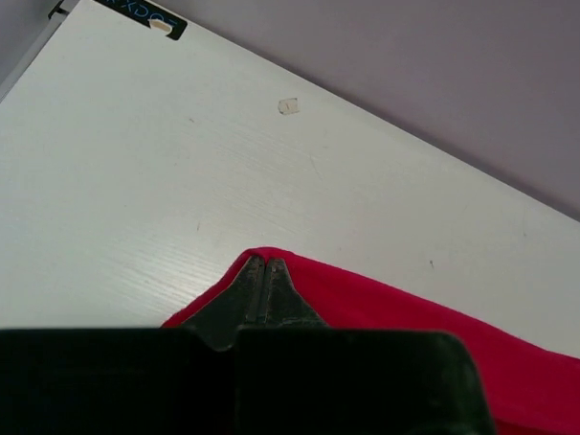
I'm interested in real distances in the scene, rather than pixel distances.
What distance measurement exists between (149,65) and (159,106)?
0.177ft

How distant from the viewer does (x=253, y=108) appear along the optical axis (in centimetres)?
45.3

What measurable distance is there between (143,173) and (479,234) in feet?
1.420

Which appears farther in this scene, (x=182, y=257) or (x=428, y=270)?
(x=428, y=270)

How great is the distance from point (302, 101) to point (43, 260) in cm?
33.8

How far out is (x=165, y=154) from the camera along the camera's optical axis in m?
0.401

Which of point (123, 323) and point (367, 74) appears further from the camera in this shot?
point (367, 74)

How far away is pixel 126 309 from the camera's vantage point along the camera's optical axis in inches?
13.55

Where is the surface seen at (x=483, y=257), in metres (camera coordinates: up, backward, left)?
(-0.053, -0.501, -0.257)

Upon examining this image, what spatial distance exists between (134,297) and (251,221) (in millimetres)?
140

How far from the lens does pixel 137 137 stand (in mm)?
396

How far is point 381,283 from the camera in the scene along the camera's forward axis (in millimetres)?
421

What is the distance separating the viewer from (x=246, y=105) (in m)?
0.452

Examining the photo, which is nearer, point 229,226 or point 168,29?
point 229,226

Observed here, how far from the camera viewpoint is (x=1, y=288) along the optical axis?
1.039ft

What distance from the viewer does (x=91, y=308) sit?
1.098 ft

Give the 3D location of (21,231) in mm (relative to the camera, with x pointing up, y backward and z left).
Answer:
(-13, -335, 246)
